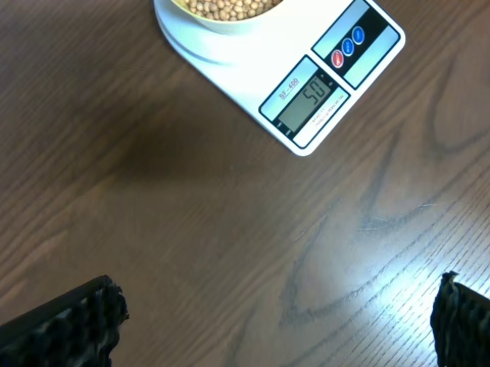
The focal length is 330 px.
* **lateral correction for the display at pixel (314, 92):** Right
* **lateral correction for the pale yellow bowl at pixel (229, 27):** Left
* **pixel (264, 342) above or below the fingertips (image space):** Below
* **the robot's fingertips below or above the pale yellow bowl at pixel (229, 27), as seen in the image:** Below
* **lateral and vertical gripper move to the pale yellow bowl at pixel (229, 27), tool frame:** 1 inch to the left, then 3 inches up
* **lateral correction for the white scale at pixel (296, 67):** Right
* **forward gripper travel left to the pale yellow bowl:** 8 inches
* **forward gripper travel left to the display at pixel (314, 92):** 9 inches
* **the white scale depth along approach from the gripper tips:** 9 inches
